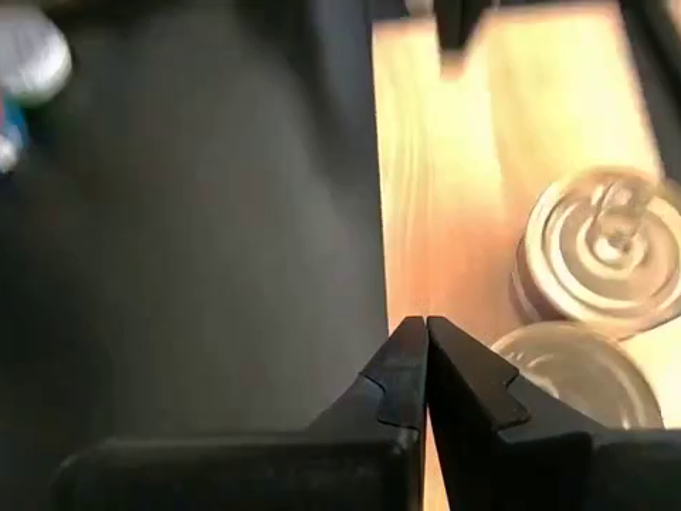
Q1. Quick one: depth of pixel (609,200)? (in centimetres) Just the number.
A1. 21.6

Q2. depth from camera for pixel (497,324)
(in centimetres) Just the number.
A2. 28.9

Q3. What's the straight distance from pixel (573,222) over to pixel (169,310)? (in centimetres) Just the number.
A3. 30.5

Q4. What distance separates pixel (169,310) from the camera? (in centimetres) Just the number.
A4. 38.2

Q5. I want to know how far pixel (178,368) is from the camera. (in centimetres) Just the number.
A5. 36.4

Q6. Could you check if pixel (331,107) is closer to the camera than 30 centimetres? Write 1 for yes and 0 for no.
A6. 0

